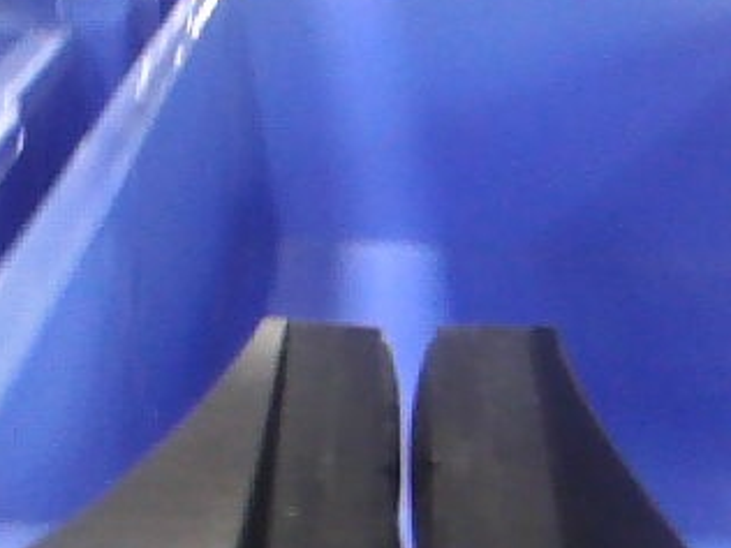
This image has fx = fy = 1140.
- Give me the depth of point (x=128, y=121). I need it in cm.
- about 39.1 cm
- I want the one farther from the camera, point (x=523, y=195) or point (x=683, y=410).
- point (x=523, y=195)
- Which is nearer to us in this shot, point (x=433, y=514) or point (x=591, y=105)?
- point (x=433, y=514)
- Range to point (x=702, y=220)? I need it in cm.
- about 65.8 cm
